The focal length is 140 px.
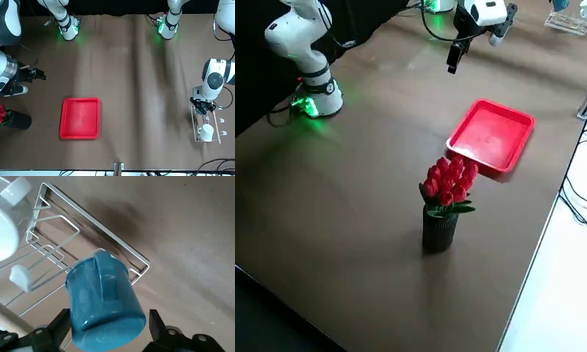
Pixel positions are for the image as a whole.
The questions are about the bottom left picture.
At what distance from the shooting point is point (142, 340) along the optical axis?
348 millimetres

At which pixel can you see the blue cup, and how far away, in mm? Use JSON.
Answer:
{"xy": [104, 302], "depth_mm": 112}

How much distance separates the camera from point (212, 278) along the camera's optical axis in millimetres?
233

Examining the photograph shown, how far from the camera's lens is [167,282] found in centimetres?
26.0

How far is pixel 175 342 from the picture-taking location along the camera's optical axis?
87mm

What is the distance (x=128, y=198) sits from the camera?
218mm

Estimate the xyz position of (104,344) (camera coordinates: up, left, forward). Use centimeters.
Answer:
(-7.1, 1.3, 12.8)

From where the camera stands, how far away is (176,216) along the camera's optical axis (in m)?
0.209

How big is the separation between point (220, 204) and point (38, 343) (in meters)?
0.246

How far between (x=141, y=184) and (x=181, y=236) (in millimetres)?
98

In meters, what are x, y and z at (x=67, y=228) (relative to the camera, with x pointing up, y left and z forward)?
(0.071, 0.098, 0.273)

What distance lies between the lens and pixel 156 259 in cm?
24.8

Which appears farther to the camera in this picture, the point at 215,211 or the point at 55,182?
the point at 55,182

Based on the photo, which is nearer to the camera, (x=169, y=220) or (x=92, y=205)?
(x=169, y=220)

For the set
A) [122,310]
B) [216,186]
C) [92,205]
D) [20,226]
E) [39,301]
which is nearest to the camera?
[122,310]

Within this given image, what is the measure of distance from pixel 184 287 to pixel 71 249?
23.0 cm

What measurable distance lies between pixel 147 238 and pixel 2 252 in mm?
192

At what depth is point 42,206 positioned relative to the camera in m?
0.266
